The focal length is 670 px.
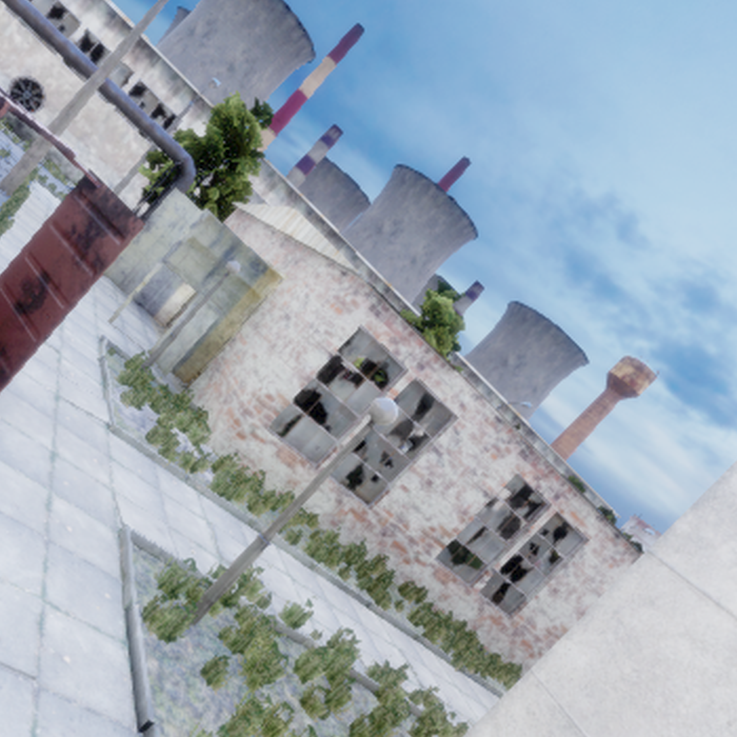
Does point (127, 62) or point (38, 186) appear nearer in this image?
point (38, 186)

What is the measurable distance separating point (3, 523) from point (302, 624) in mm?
4756

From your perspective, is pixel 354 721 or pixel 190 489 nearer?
pixel 354 721

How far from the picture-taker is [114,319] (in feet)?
54.1

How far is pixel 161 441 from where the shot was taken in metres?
11.9

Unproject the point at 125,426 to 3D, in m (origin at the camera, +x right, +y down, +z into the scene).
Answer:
(-4.33, 1.02, 11.40)

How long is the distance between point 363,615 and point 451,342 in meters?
23.7

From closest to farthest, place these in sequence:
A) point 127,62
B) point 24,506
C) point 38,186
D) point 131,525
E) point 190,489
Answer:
point 24,506, point 131,525, point 190,489, point 38,186, point 127,62

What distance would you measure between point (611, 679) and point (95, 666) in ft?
13.7

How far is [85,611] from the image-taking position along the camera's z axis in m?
6.17

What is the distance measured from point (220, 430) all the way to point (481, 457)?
22.3 feet

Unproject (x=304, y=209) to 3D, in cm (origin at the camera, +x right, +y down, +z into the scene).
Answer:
(-489, -1150, 4832)

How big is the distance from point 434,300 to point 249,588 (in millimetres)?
27126

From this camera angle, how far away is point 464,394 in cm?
1681

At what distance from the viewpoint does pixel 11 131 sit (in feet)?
127

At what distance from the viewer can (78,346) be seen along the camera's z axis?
13153mm

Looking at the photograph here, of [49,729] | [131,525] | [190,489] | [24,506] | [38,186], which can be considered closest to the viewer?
[49,729]

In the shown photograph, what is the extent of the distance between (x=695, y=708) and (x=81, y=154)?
147 feet

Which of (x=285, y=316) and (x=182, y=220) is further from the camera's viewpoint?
(x=182, y=220)

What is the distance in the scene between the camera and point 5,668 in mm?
4787

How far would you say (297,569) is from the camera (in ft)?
41.0

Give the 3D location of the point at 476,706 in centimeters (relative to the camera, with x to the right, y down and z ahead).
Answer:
(210, 692, 1445)

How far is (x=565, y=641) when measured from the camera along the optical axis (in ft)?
18.7
